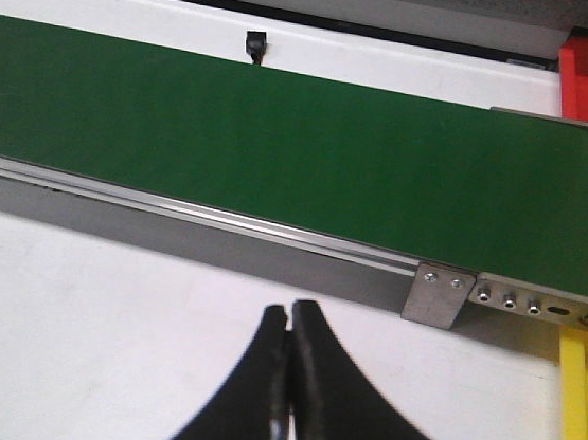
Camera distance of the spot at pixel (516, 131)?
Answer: 38.3 cm
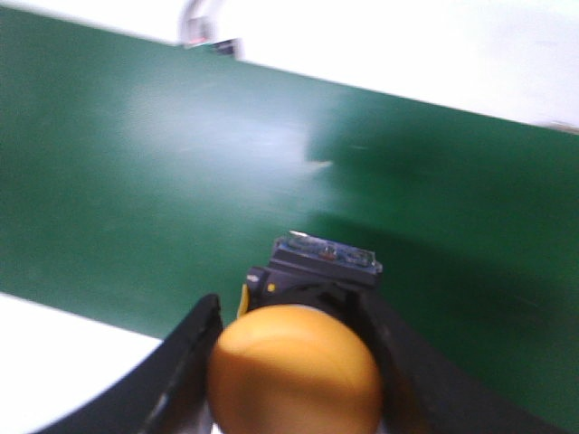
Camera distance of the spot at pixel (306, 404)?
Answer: 8.4 cm
